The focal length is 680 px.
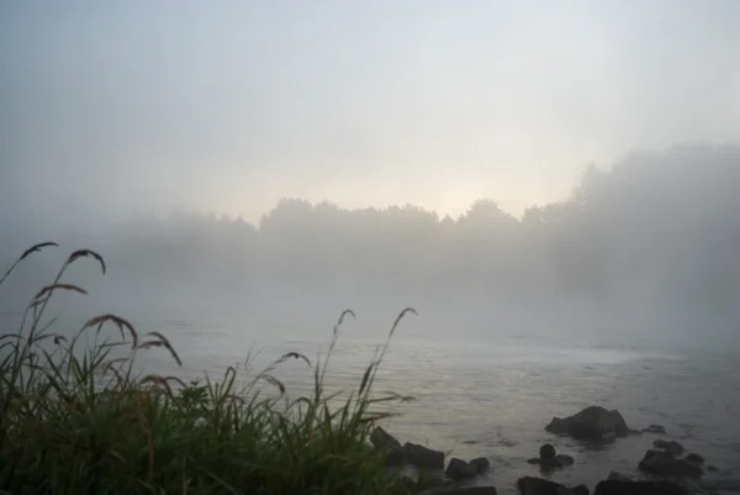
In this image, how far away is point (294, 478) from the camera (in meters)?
4.69

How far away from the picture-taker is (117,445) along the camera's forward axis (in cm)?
428

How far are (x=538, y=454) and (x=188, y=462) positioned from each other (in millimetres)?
27935

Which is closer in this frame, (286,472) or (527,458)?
(286,472)

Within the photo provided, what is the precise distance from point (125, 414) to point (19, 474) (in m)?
0.77

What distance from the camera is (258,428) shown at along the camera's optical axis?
539cm

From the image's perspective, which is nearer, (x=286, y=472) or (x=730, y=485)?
(x=286, y=472)

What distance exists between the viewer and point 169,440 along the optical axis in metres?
4.54

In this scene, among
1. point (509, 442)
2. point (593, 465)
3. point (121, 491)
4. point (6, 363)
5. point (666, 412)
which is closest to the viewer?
point (121, 491)

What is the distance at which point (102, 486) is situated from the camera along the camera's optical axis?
4.30 metres

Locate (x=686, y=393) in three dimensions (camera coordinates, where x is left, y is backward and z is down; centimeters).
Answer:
(-3347, -7181, 1540)

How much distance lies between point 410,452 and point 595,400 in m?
53.7

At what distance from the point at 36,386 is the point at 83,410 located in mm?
1598

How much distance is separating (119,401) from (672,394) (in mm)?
76888

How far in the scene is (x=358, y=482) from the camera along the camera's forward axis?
191 inches

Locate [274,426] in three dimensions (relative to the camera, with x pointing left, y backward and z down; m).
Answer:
(0.76, -5.37, 1.41)

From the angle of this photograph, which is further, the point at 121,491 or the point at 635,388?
the point at 635,388

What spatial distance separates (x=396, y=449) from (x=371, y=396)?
12824mm

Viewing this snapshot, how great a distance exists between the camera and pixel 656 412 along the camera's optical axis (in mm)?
54438

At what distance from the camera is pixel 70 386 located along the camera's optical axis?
566 cm

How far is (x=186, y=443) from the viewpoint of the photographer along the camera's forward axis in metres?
4.68

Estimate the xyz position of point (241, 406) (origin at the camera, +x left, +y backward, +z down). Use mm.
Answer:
(1073, -5652, 1325)

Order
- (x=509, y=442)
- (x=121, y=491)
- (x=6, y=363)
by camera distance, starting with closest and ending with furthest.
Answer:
(x=121, y=491) < (x=6, y=363) < (x=509, y=442)
